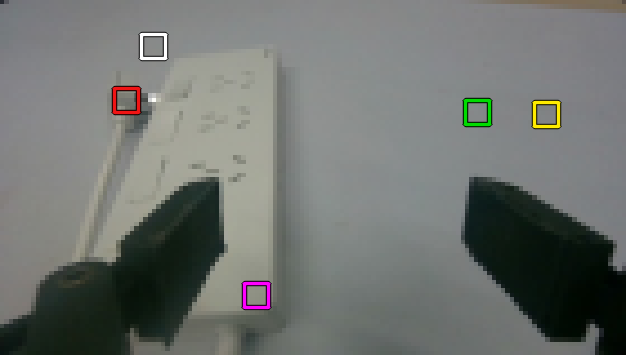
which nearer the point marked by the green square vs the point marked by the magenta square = The point marked by the magenta square.
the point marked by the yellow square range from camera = 218 mm.
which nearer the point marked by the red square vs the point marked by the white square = The point marked by the red square.
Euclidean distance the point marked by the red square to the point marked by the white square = 150 mm.
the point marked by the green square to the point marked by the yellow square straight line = 44 mm.
